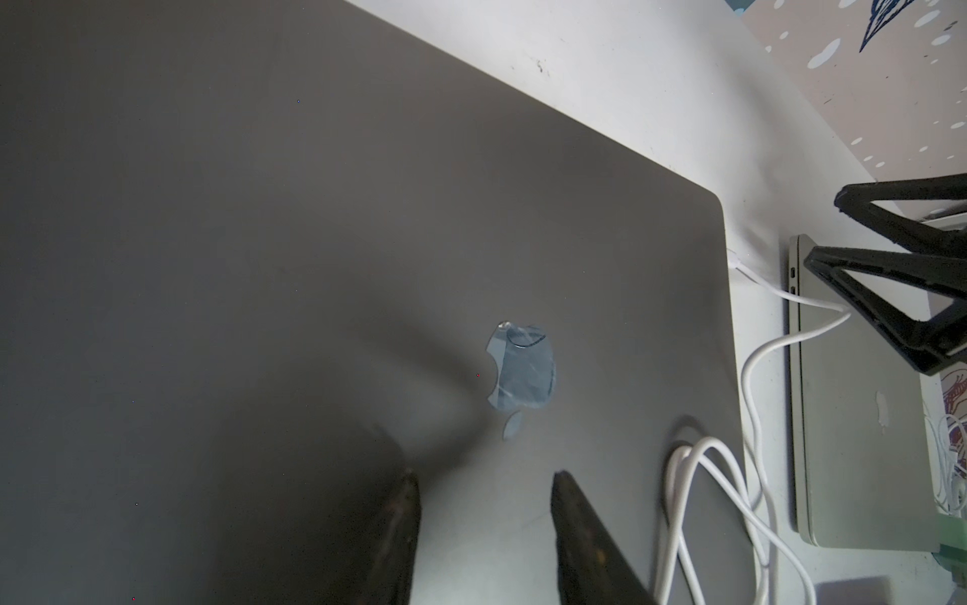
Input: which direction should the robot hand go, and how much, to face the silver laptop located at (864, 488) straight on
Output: That's 30.0 centimeters to the right and 15.7 centimeters down.
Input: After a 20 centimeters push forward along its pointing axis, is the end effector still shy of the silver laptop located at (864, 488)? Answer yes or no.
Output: No
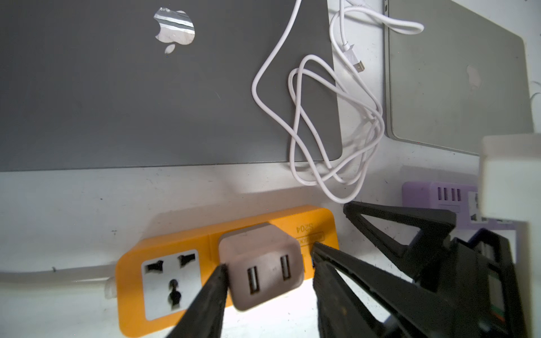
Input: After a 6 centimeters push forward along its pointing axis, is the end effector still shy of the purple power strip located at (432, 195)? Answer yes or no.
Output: Yes
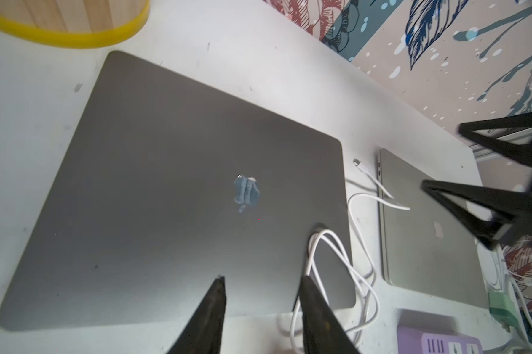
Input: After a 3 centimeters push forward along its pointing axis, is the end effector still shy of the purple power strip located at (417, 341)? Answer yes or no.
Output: Yes
